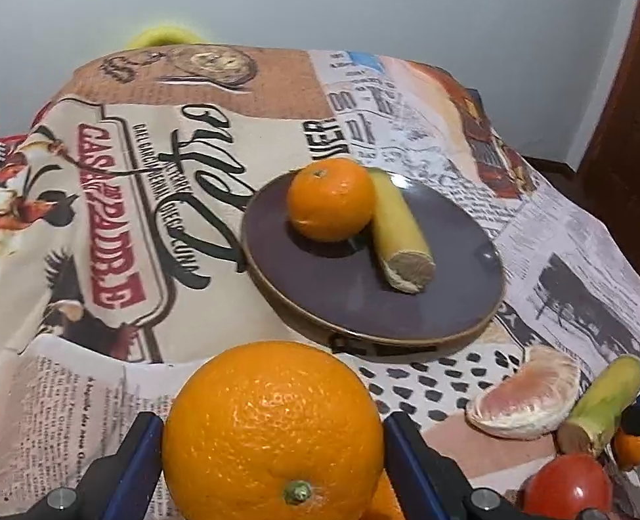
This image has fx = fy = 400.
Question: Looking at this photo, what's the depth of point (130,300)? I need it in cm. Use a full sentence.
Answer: The distance from the camera to point (130,300) is 23.5 centimeters.

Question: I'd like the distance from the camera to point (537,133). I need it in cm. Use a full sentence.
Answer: From the look of it, point (537,133) is 185.1 centimeters from the camera.

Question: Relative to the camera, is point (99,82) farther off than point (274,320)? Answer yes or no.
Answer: Yes

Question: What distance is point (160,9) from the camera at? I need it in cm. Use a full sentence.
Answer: Measured from the camera, point (160,9) is 101.9 centimeters away.

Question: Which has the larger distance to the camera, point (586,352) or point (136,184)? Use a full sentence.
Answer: Looking at point (586,352) and point (136,184), the one further back is point (136,184).

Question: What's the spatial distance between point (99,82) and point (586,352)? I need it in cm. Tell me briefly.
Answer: Straight-line distance, point (99,82) to point (586,352): 58.5 centimeters.

